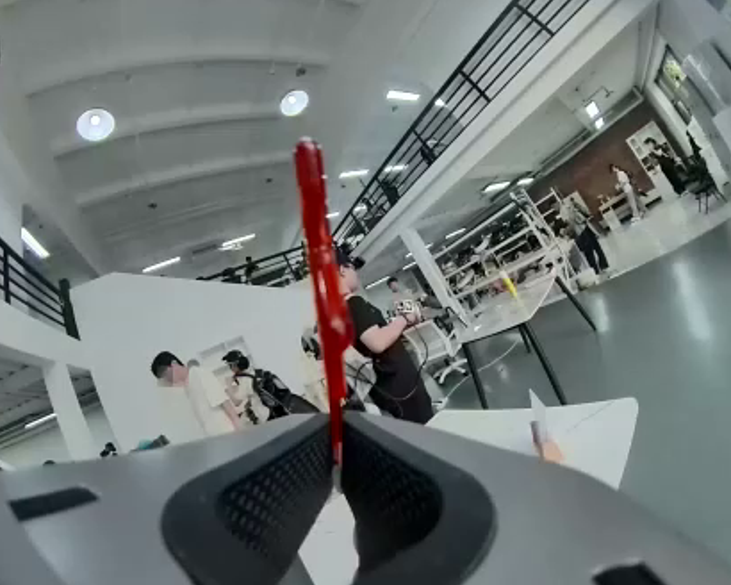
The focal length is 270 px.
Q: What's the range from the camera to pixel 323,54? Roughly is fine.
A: 406 centimetres
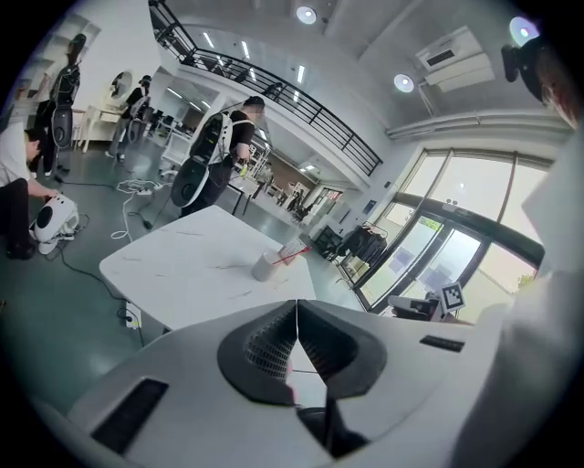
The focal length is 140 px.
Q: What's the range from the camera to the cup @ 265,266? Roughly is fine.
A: 50 centimetres
